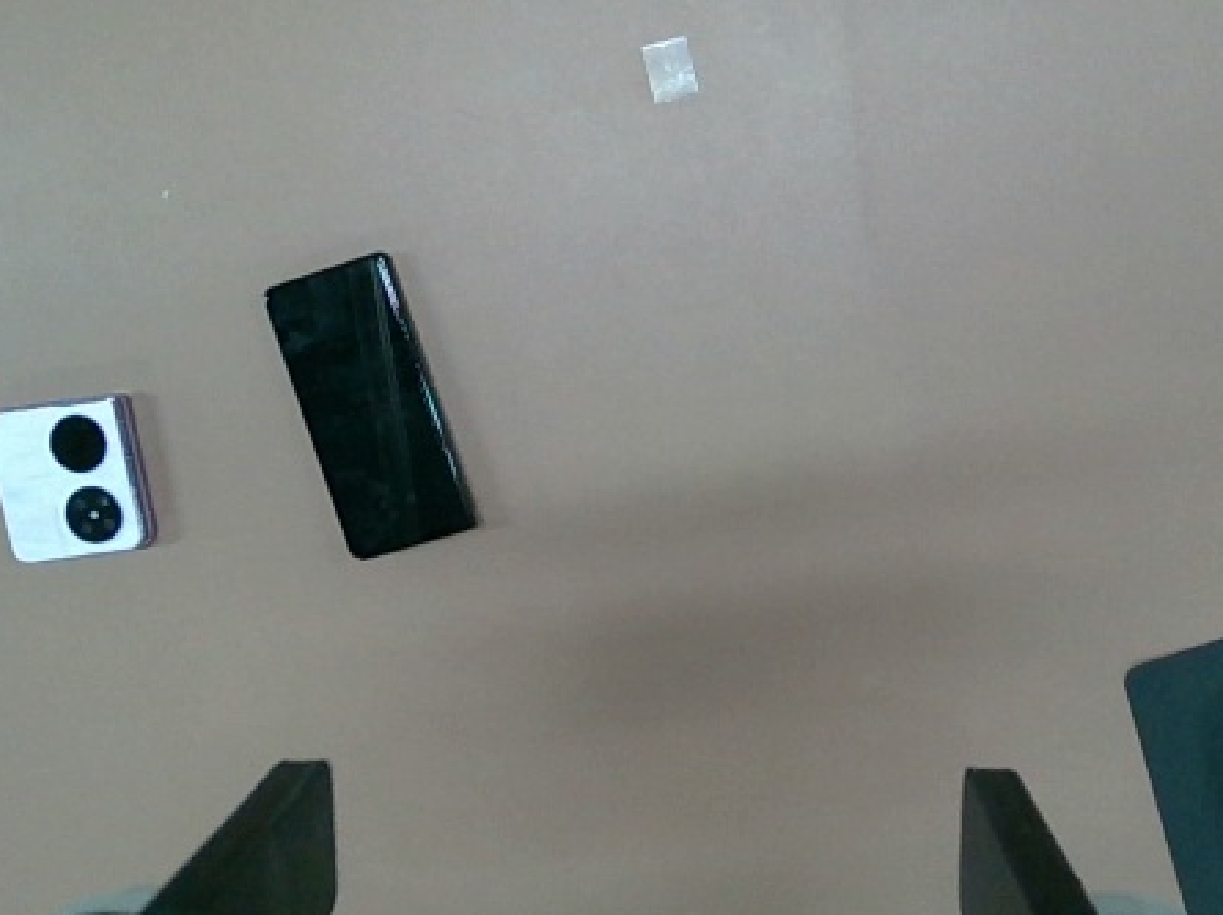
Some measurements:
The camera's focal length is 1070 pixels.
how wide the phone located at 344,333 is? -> About 7.2 cm.
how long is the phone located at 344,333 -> About 15.3 cm.
